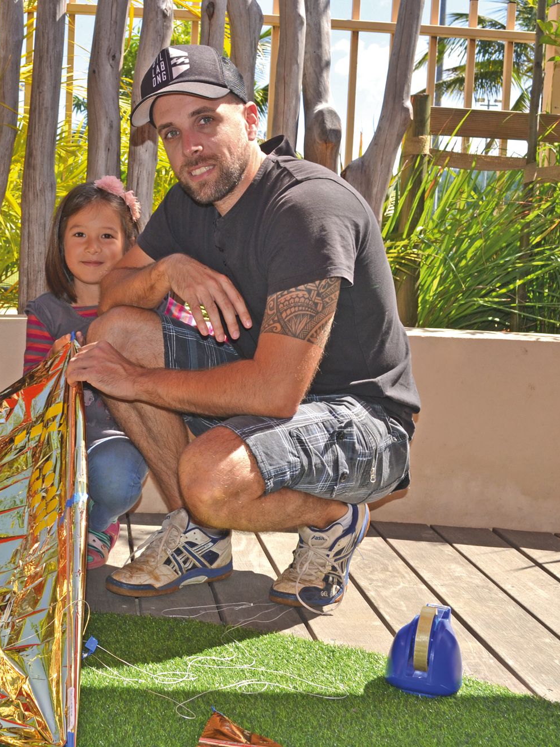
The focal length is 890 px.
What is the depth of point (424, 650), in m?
1.807
